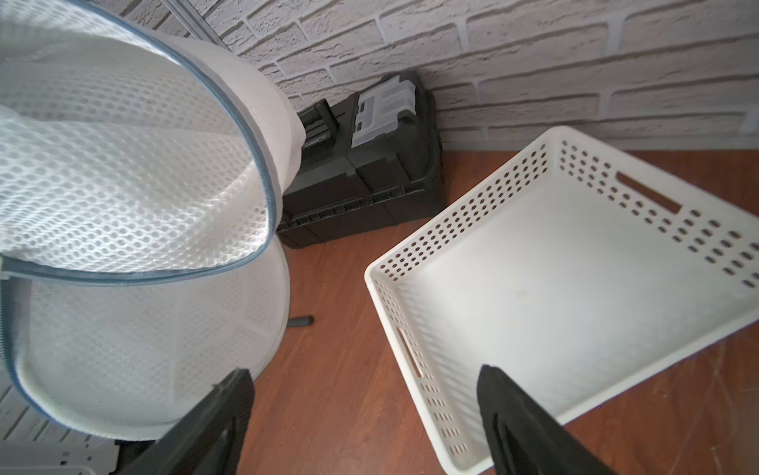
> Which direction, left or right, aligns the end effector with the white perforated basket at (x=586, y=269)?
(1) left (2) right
(2)
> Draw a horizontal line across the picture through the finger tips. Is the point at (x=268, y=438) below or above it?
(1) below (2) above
(1)
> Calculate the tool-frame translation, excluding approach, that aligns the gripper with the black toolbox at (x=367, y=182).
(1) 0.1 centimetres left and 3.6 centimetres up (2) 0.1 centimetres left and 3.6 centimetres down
(2)
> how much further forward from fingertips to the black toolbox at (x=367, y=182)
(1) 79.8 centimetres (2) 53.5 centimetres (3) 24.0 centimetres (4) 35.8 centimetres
(4)
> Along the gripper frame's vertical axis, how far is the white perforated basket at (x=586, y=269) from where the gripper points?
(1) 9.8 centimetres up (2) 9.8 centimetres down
(2)
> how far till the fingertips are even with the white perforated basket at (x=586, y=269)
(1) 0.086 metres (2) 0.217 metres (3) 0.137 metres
(2)
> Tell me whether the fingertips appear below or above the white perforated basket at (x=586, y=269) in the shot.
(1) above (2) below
(2)
